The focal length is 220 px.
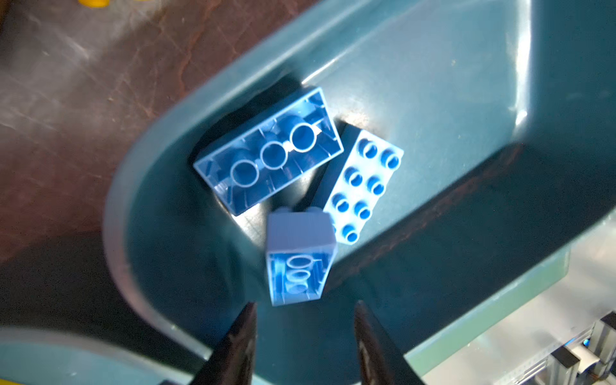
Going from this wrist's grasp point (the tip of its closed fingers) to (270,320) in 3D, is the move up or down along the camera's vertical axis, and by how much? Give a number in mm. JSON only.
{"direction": "down", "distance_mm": 21}

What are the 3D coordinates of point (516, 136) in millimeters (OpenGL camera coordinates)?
(163, 39, -167)

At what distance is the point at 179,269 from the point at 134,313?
28 mm

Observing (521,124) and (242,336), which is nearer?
(242,336)

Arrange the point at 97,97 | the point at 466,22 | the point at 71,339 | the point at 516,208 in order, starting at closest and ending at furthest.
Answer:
the point at 71,339 < the point at 97,97 < the point at 466,22 < the point at 516,208

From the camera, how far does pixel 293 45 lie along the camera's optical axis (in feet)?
0.166

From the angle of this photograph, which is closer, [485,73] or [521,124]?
[485,73]

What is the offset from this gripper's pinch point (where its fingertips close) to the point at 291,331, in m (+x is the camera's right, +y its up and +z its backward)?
(-0.008, -0.031, -0.042)

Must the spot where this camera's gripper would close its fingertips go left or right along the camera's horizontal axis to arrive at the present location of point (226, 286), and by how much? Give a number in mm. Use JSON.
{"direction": "left", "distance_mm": 39}

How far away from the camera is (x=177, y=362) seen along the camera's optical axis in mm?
85

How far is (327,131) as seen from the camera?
107 millimetres

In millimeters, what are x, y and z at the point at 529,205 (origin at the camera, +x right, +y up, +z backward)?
(155, -9, -149)

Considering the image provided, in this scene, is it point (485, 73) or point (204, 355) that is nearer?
point (204, 355)

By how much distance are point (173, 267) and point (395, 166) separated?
11.8cm

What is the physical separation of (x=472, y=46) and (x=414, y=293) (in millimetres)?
152

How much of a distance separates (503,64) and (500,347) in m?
0.411

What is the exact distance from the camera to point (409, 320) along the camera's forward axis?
0.141 meters

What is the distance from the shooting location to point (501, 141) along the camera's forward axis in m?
0.167

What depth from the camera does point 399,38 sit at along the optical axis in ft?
0.389

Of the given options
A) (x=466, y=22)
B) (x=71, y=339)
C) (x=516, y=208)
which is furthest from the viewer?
(x=516, y=208)

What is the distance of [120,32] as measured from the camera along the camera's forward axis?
91mm

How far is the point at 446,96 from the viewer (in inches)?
5.51

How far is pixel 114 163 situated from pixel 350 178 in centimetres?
12.3

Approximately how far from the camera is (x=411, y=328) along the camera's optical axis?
13.7 cm

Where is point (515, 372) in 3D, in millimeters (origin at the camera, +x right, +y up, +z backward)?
(399, -321, -410)

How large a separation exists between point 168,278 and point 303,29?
0.084 m

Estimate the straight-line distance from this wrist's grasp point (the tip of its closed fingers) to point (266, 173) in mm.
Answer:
63
